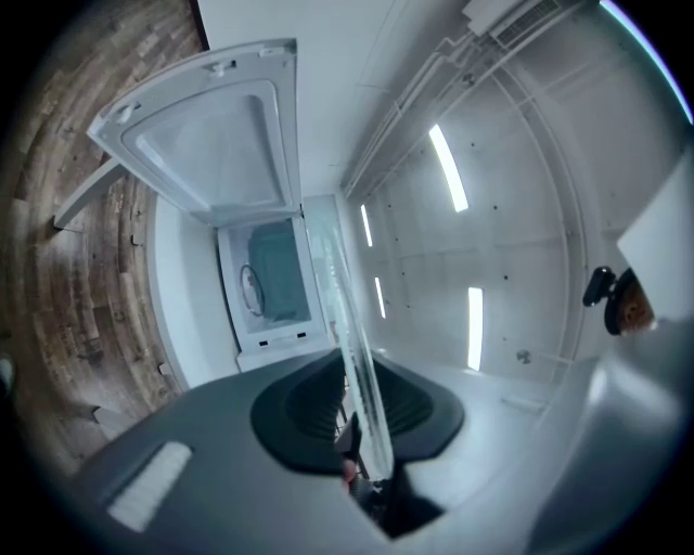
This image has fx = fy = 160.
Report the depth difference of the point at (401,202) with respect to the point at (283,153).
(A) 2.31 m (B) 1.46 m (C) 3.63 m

(C) 3.63 m

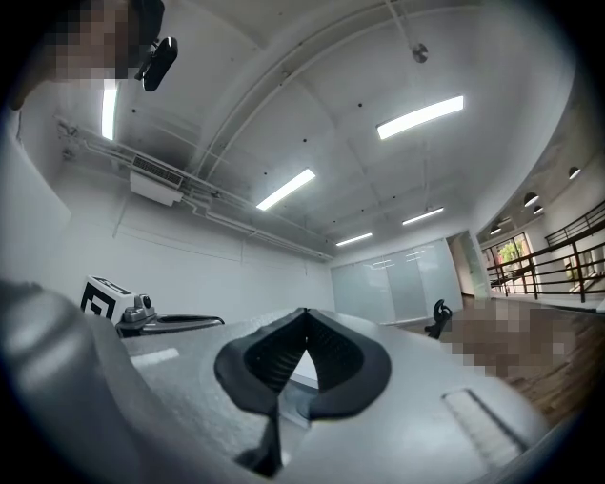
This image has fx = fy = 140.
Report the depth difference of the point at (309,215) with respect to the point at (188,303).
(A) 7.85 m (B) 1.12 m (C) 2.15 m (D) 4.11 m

(C) 2.15 m

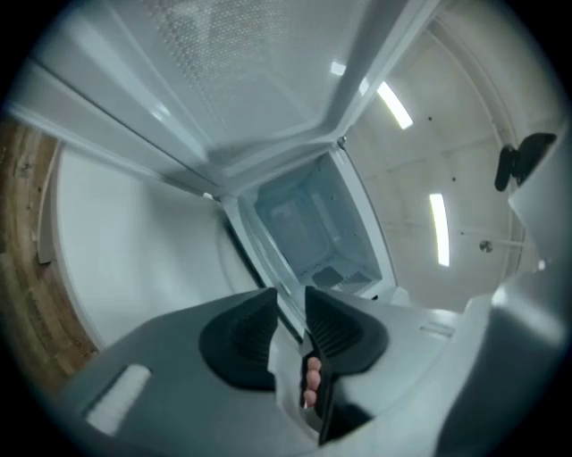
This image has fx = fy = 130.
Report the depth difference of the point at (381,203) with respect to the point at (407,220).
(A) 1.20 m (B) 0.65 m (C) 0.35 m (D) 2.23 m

(B) 0.65 m

